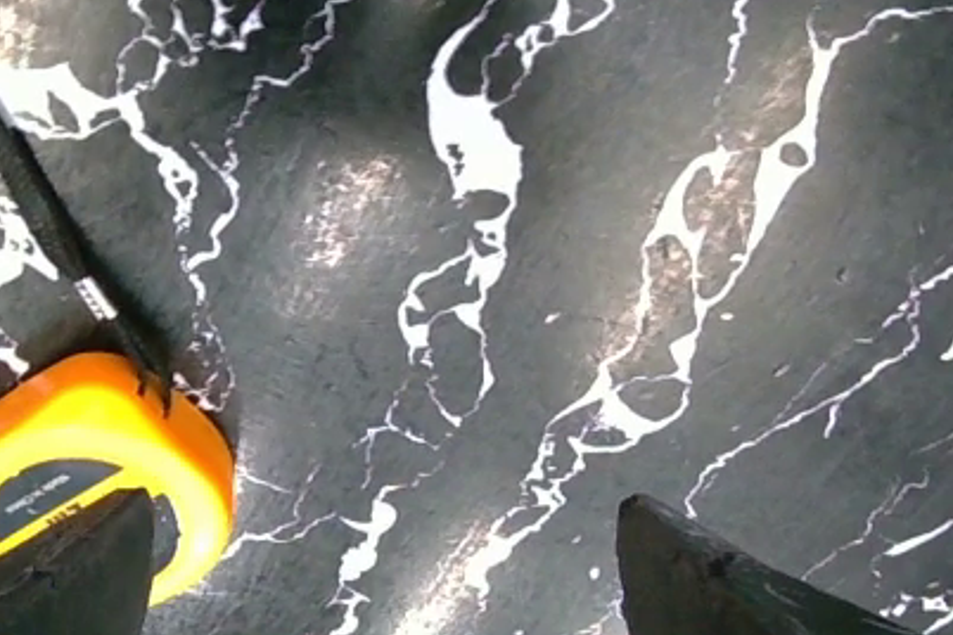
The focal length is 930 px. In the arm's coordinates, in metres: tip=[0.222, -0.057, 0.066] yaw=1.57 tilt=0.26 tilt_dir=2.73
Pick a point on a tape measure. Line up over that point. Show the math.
Tape measure: pixel (96, 427)
Where the gripper would land: (355, 321)
Gap right in the image ≈ -0.053 m
Gap up in the image ≈ -0.010 m
Image right, in the arm's axes = (cos(yaw), sin(yaw)) = (cos(1.57), sin(1.57)) = (0.001, 1.000)
Image up, in the arm's axes = (-sin(yaw), cos(yaw)) = (-1.000, 0.001)
Move = gap right × image right + gap up × image up = -0.053 × (0.001, 1.000) + (-0.010) × (-1.000, 0.001) = (0.010, -0.053) m
Goal = tip + move = (0.222, -0.057) + (0.010, -0.053) = (0.232, -0.110) m
Length of the move = √(0.010² + (-0.053)²) = 0.054 m
Lined up before the move (within 0.02 m)? 0.054 ≥ 0.02, so no
